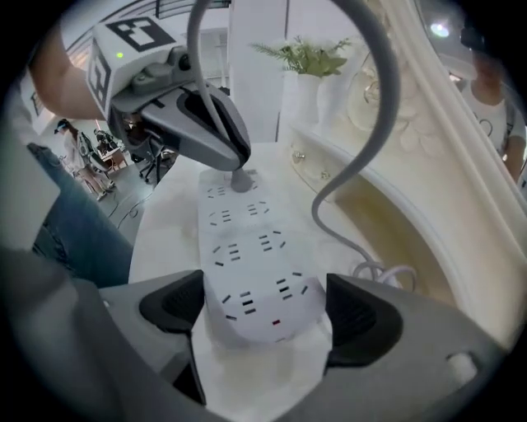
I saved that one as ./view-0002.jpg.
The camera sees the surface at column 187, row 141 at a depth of 87 mm.
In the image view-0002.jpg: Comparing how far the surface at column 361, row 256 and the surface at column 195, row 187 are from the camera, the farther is the surface at column 195, row 187.
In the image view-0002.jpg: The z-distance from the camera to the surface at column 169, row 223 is 158 mm.
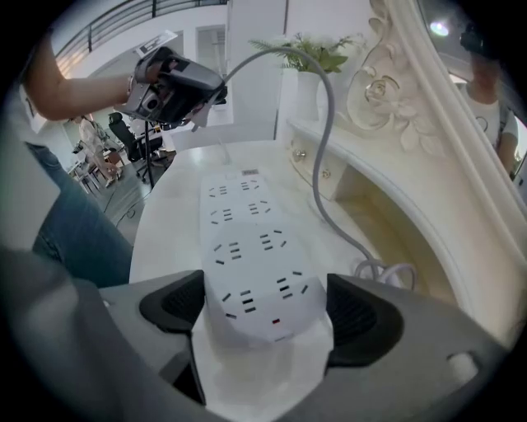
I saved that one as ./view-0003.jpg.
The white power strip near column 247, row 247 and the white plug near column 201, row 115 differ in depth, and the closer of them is the white power strip.
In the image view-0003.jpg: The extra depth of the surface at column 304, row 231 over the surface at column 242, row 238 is 51 mm.
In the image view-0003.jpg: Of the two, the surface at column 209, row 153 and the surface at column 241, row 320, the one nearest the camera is the surface at column 241, row 320.
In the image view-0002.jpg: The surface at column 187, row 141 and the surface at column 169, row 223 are 129 mm apart.
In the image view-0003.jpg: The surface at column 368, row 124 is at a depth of 166 mm.
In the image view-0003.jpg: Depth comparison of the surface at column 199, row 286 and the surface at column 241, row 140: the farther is the surface at column 241, row 140.
